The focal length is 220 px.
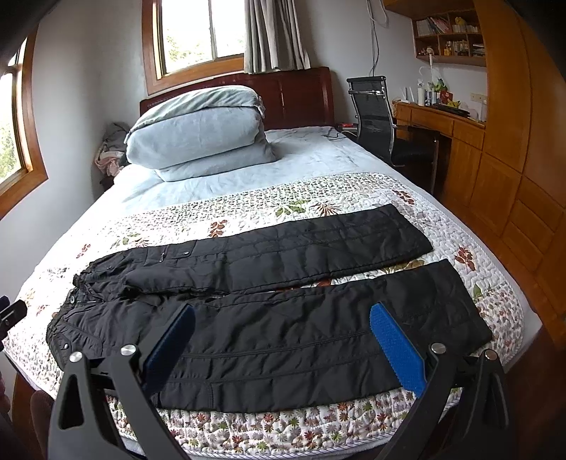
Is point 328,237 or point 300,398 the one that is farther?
point 328,237

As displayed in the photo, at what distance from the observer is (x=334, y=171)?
2.841 feet

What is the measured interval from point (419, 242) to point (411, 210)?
0.18 meters

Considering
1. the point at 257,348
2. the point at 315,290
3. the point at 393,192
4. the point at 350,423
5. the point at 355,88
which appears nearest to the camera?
the point at 350,423

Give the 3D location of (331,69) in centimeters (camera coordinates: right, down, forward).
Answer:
(47.7, -170.2, 161.3)

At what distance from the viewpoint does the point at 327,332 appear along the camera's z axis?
1.039 feet

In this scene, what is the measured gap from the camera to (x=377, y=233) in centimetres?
48.3

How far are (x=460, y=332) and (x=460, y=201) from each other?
5.402 ft

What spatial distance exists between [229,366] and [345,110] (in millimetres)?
2293

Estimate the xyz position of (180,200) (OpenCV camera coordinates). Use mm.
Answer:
(-445, -180, 856)

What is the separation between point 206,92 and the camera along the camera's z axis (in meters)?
0.90

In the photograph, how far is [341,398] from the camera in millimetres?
228

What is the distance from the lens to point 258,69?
146.4cm

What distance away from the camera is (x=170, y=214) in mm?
766

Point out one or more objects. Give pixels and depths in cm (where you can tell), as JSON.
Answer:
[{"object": "pale blue sheet", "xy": [311, 155], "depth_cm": 105.7}, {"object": "wooden desk", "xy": [439, 120], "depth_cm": 127.8}, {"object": "black mesh chair", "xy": [374, 113]}, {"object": "dark wooden headboard", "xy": [301, 95], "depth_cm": 166.8}]

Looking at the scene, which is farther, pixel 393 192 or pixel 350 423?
pixel 393 192

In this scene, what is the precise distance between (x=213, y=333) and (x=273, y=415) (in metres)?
0.17

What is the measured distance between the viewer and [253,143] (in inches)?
39.59
